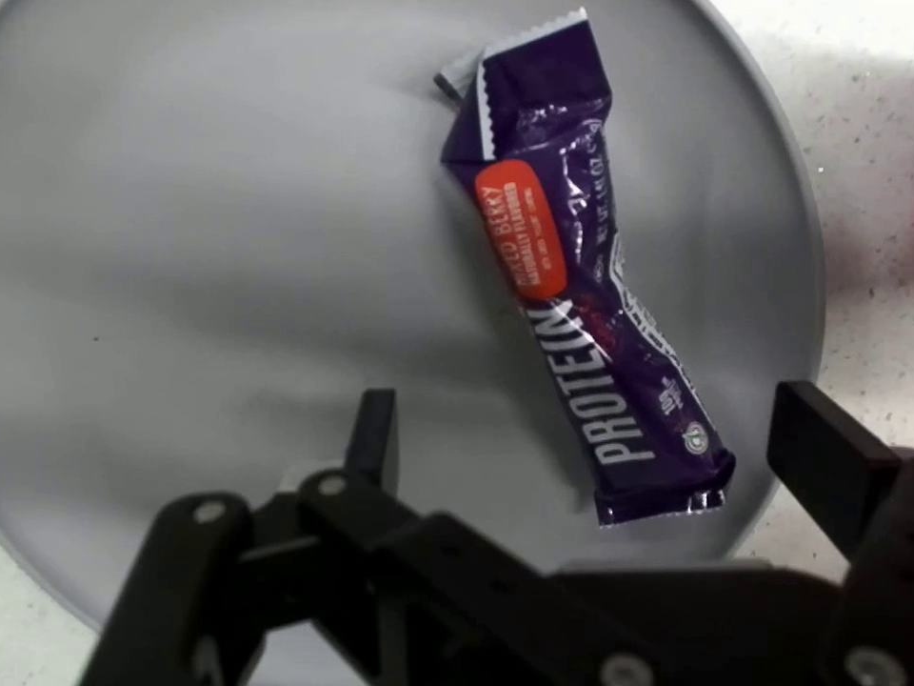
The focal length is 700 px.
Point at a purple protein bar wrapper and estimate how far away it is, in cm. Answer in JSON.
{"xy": [526, 155], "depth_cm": 17.3}
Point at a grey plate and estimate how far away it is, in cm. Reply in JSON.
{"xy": [195, 258], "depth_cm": 20.7}
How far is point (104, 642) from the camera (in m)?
0.081
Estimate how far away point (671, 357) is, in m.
0.201
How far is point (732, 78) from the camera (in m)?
0.183
